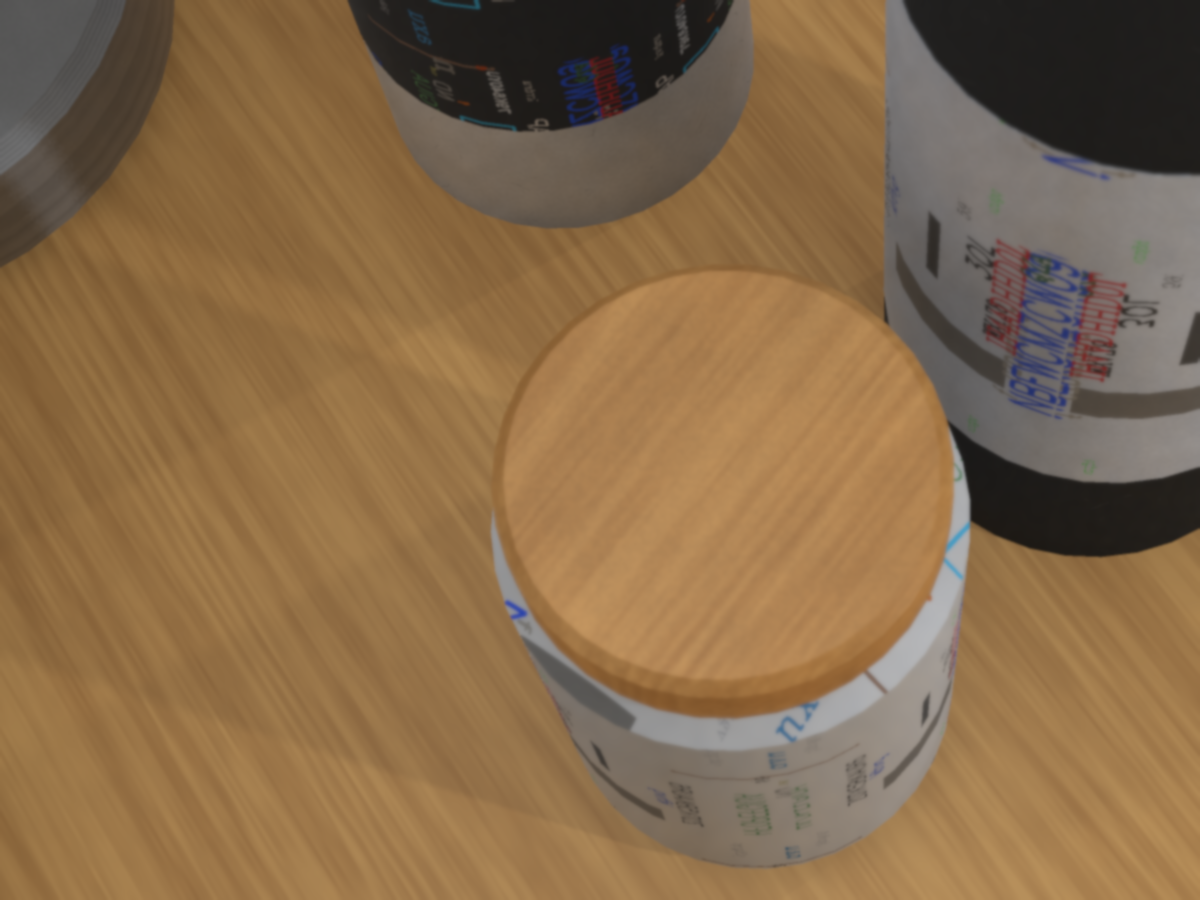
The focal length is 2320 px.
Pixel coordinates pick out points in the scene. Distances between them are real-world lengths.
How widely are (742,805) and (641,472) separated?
6.7 centimetres

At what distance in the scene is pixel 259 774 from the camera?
1.416 feet

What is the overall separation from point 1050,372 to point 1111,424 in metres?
0.02

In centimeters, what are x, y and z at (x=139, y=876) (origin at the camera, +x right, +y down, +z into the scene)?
(-8.5, 7.8, 42.7)

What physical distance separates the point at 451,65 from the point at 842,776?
145 mm

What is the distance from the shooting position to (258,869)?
42.5 cm

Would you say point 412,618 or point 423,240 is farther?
point 423,240

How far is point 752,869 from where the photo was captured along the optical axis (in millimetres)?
415

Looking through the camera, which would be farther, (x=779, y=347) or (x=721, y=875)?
(x=721, y=875)

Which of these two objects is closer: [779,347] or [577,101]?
[779,347]

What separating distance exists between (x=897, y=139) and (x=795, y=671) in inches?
3.22

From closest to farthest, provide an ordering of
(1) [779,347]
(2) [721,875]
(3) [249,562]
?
(1) [779,347] < (2) [721,875] < (3) [249,562]

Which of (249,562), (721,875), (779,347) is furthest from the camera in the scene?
(249,562)

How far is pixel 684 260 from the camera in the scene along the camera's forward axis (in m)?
0.46

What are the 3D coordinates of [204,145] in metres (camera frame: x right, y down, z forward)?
(-0.082, -0.063, 0.482)

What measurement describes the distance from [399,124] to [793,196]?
80 millimetres

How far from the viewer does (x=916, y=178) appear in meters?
0.34

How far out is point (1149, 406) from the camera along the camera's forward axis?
36.0 cm

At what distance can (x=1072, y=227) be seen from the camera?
1.016 feet

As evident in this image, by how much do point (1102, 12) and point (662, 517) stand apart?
97 mm

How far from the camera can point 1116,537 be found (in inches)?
16.48

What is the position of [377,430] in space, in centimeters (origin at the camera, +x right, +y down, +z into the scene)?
(-4.4, -0.4, 45.4)

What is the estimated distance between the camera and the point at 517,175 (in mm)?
446
